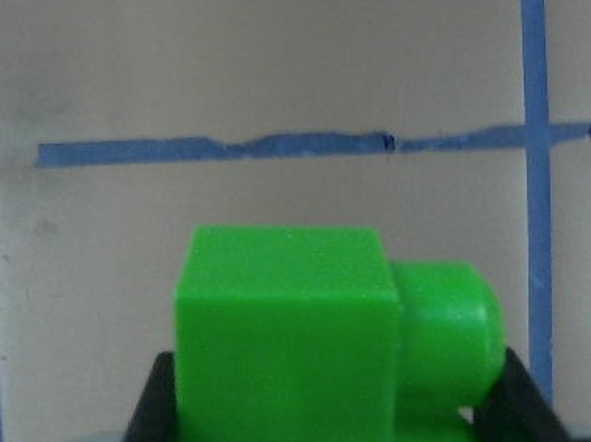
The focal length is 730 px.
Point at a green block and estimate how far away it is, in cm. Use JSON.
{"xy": [311, 347], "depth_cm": 12.7}
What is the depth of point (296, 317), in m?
0.126
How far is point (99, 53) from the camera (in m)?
0.305
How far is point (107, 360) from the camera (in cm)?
31.5
